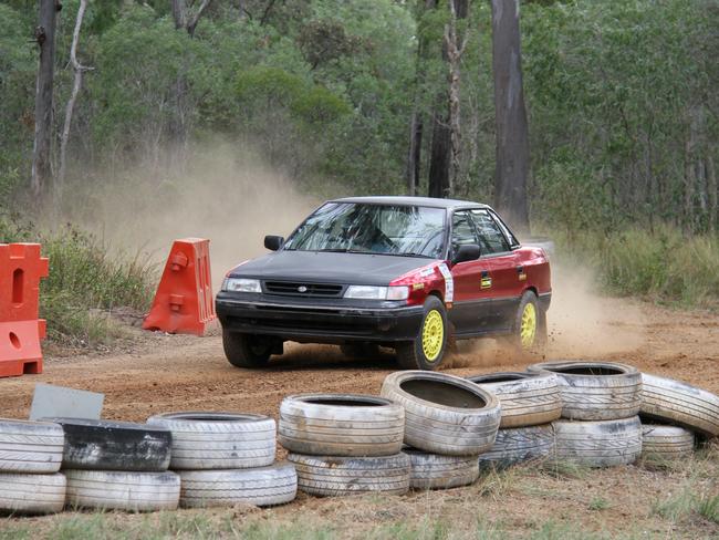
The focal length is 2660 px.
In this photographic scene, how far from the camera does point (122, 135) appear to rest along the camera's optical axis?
71.8 m

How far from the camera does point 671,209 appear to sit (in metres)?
54.4

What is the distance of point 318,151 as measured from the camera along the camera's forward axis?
69125 mm

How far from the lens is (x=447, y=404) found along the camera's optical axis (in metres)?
16.6

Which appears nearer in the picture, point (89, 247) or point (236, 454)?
point (236, 454)

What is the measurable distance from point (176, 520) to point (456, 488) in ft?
9.72

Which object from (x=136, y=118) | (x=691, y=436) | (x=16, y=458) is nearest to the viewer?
(x=16, y=458)

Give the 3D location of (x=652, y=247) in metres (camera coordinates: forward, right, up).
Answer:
(44.75, 4.92, 0.38)

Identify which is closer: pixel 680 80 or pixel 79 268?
pixel 79 268

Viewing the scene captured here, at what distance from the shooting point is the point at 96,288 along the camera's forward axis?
1226 inches

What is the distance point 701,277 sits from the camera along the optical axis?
141ft

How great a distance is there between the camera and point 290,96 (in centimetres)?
7056

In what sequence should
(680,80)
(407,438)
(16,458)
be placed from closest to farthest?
(16,458)
(407,438)
(680,80)

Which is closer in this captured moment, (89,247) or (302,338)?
(302,338)

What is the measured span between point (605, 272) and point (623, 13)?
23037mm

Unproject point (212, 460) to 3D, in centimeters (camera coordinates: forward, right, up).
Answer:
(1341, -74, -96)

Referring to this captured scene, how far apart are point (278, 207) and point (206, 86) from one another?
589 inches

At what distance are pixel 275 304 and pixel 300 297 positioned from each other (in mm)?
222

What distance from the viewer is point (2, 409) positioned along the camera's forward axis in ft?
61.1

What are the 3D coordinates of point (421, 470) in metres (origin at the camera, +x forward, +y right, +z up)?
(14.73, 0.35, -1.11)

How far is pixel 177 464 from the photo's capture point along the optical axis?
13328 millimetres

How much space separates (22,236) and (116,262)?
90.4 inches

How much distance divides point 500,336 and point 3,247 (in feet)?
18.8
